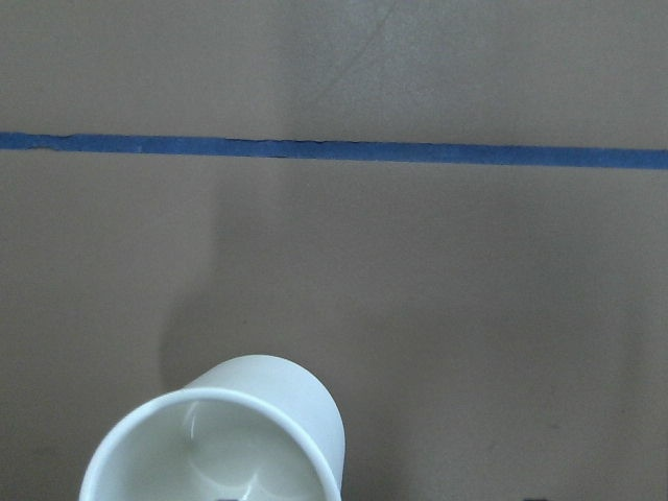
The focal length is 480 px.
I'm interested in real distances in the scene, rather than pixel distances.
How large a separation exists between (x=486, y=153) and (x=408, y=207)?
1.92 inches

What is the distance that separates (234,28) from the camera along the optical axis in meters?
0.261

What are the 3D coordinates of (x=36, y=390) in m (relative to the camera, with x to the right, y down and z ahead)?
(-0.165, 0.078, 0.265)

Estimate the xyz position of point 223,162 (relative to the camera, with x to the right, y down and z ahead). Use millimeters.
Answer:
(-60, -47, 260)

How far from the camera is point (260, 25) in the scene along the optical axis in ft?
0.852

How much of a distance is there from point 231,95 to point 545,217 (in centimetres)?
17.7

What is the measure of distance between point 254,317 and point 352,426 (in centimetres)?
7.7

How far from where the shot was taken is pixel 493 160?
0.250 m

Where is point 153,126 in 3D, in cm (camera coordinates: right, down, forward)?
(-9.9, -6.7, 26.3)

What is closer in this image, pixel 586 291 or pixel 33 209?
pixel 586 291

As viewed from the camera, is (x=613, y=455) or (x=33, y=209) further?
(x=33, y=209)

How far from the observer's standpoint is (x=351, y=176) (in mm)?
255

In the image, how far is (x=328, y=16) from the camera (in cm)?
25.7

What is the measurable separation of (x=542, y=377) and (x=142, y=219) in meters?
0.226

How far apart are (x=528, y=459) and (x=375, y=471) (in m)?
0.079

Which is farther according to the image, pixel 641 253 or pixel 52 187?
pixel 52 187

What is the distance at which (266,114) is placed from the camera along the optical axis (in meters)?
0.259

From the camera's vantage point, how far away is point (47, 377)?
26.5 centimetres

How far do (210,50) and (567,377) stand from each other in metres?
0.254

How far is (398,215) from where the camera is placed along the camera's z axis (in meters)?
0.253

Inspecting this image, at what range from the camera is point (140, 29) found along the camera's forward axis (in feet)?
0.867
